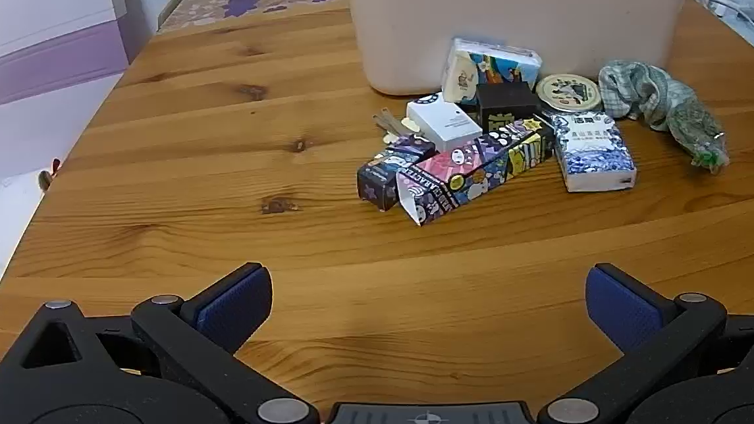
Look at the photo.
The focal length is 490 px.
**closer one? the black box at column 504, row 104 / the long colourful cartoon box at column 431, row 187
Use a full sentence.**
Of the black box at column 504, row 104 and the long colourful cartoon box at column 431, row 187, nearest the camera position is the long colourful cartoon box.

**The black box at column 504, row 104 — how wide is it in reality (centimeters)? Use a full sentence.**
A gripper closing on the black box at column 504, row 104 needs an opening of about 4.4 centimeters.

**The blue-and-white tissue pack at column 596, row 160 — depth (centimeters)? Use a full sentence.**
The blue-and-white tissue pack at column 596, row 160 appears at a camera distance of 30.4 centimeters.

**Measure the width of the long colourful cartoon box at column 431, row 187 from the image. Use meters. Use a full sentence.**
In reality, the long colourful cartoon box at column 431, row 187 is 0.034 meters wide.

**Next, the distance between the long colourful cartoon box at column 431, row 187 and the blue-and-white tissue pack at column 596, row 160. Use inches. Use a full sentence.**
The long colourful cartoon box at column 431, row 187 and the blue-and-white tissue pack at column 596, row 160 sit about 4.2 inches from each other.

